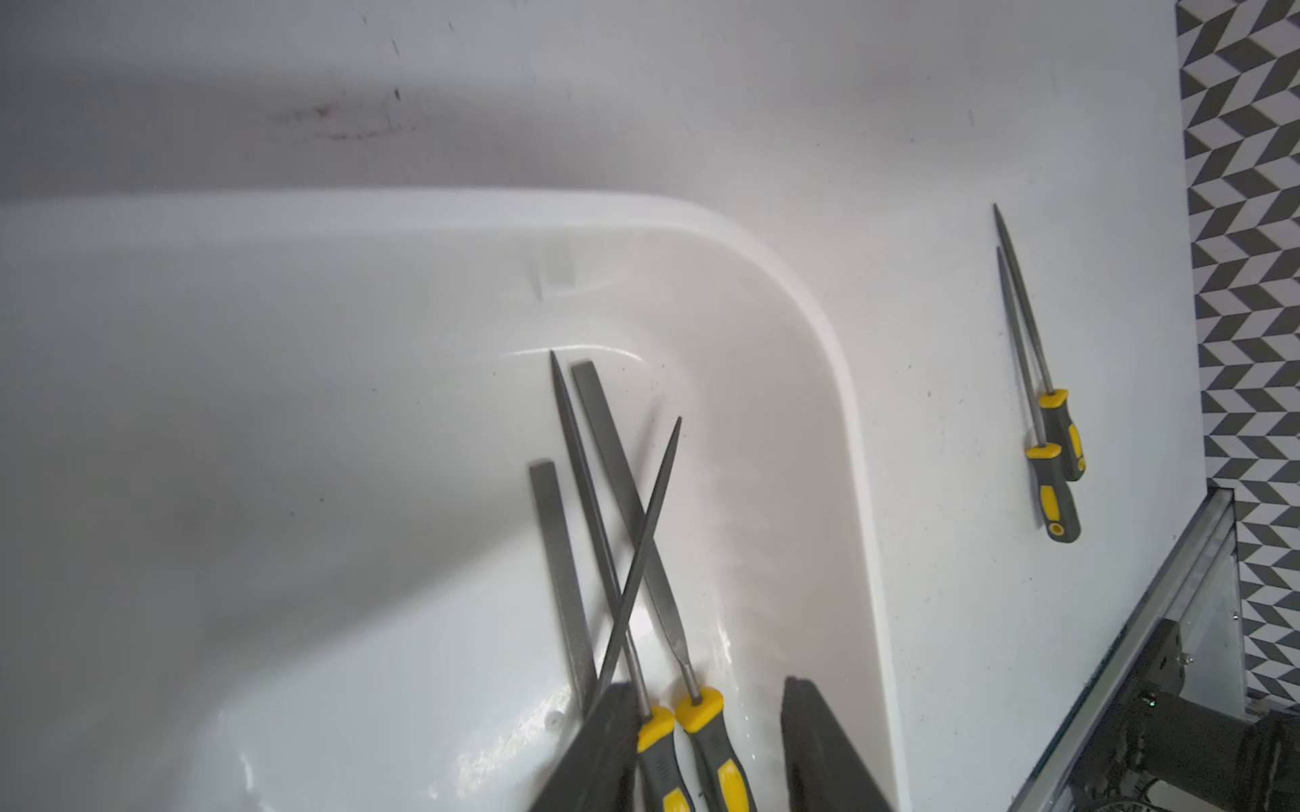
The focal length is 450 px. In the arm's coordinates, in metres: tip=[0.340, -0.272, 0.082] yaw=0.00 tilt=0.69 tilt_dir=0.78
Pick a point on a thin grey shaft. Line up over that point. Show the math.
Thin grey shaft: at (611, 452)
Spot straight below the gripper: (573, 581)
Gap right in the picture ≈ 0.013 m
Gap up in the picture ≈ 0.041 m
Picture right, in the arm's axes = (cos(yaw), sin(yaw)) = (cos(0.00), sin(0.00)) = (1.000, 0.000)
Picture up, in the arm's axes = (-sin(yaw), cos(yaw)) = (0.000, 1.000)
Move = gap right * picture right + gap up * picture up = 0.013 * (1.000, 0.000) + 0.041 * (0.000, 1.000) = (0.013, 0.041) m
Target = tip + move = (0.340, -0.272) + (0.013, 0.041) = (0.353, -0.231) m
Length of the move = sqrt(0.013^2 + 0.041^2) = 0.043 m
Lined up already (within 0.02 m)? 0.043 >= 0.02, so no
